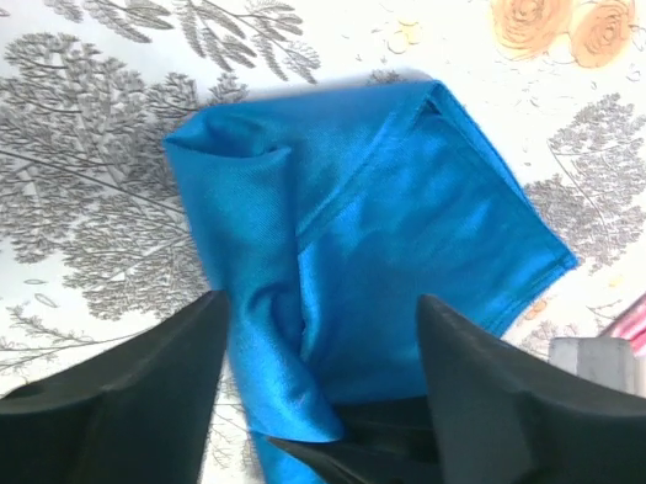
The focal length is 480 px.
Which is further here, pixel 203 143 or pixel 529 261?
pixel 529 261

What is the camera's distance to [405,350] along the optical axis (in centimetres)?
25.9

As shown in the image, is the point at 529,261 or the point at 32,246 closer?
the point at 32,246

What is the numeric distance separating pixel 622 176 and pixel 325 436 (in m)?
0.203

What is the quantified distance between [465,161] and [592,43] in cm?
6.9

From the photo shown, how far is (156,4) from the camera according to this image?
135mm

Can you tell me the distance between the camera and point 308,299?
0.707 feet

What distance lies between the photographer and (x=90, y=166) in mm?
155

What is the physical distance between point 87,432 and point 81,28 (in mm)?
114

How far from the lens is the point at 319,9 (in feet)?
0.494

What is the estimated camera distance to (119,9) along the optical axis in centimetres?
13.3

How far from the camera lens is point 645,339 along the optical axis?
347 millimetres

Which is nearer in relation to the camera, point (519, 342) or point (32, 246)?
point (32, 246)

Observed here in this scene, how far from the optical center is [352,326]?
24.0 cm

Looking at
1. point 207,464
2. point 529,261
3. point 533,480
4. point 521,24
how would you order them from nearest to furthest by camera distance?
point 533,480, point 521,24, point 529,261, point 207,464

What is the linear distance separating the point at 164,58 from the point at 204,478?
0.242 meters

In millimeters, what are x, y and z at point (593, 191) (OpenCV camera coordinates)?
(142, -26, 251)

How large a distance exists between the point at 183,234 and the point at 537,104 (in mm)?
155

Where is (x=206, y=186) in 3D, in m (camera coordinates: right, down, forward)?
(-0.039, -0.018, 0.160)

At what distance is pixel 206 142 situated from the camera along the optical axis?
0.156 metres

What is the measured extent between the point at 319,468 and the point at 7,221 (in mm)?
180

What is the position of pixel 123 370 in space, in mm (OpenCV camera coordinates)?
(-35, 23, 85)

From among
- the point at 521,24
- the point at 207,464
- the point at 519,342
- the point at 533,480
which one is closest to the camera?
the point at 533,480
